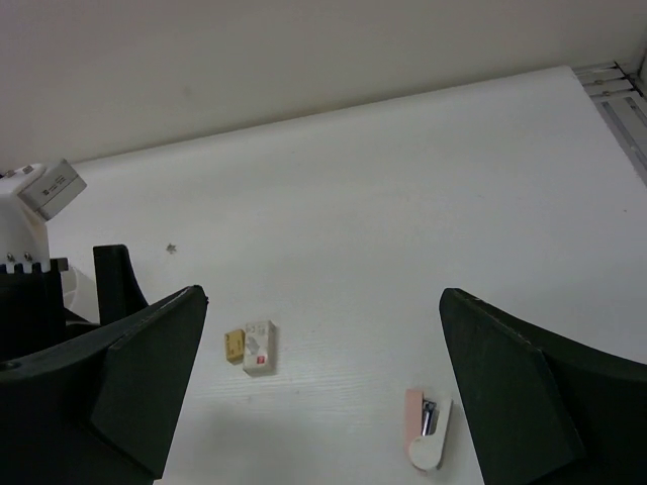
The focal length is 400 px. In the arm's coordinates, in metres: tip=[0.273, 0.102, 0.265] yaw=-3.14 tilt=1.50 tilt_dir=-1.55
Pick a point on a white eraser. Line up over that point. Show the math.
White eraser: at (259, 359)
Spot straight below the gripper: (399, 439)
Error right in the image ≈ -0.138 m
Error up in the image ≈ 0.082 m
Image right, in the arm's axes = (cos(yaw), sin(yaw)) = (cos(-3.14), sin(-3.14)) = (-1.000, -0.002)
Image up, in the arm's axes = (-sin(yaw), cos(yaw)) = (0.002, -1.000)
Move = error right × image right + error up × image up = -0.138 × (-1.000, -0.002) + 0.082 × (0.002, -1.000) = (0.138, -0.082) m
Target = tip + move = (0.273, 0.102) + (0.138, -0.082) = (0.411, 0.020) m
Length of the move = √(0.138² + (-0.082)²) = 0.161 m
Lined up already (within 0.02 m)? 0.161 ≥ 0.02, so no
